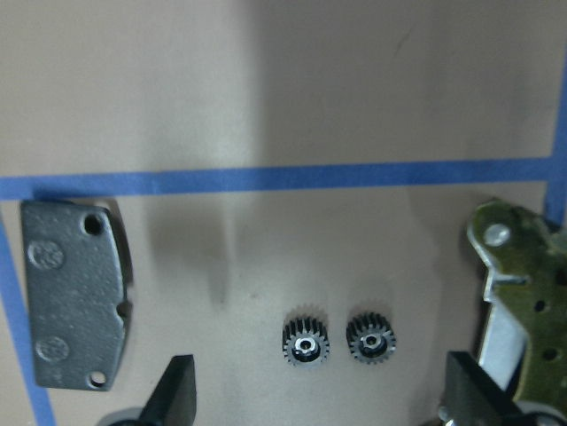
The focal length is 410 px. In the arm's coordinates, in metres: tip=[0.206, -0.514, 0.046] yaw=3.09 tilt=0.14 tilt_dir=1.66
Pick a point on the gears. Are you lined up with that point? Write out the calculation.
Gears: pixel (306, 338)
Spot straight below the gripper: (312, 324)
Gap right in the image ≈ -0.003 m
Gap up in the image ≈ -0.006 m
Image right, in the arm's axes = (cos(yaw), sin(yaw)) = (cos(3.09), sin(3.09)) = (-0.999, 0.052)
Image up, in the arm's axes = (-sin(yaw), cos(yaw)) = (-0.052, -0.999)
Move = gap right · image right + gap up · image up = -0.003 · (-0.999, 0.052) + (-0.006) · (-0.052, -0.999) = (0.003, 0.006) m
Goal = tip + move = (0.206, -0.514) + (0.003, 0.006) = (0.209, -0.508) m
Distance to move = √(0.003² + 0.006²) = 0.007 m
Lined up (within 0.02 m)? 0.007 < 0.02, so yes
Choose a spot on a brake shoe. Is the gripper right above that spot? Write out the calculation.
Brake shoe: pixel (522, 303)
Spot straight below the gripper: (312, 324)
Gap right in the image ≈ 0.087 m
Gap up in the image ≈ 0.015 m
Image right, in the arm's axes = (cos(yaw), sin(yaw)) = (cos(3.09), sin(3.09)) = (-0.999, 0.052)
Image up, in the arm's axes = (-sin(yaw), cos(yaw)) = (-0.052, -0.999)
Move = gap right · image right + gap up · image up = 0.087 · (-0.999, 0.052) + 0.015 · (-0.052, -0.999) = (-0.088, -0.010) m
Goal = tip + move = (0.206, -0.514) + (-0.088, -0.010) = (0.118, -0.524) m
Distance to move = √((-0.088)² + (-0.010)²) = 0.089 m
Lined up (within 0.02 m)? 0.089 ≥ 0.02, so no
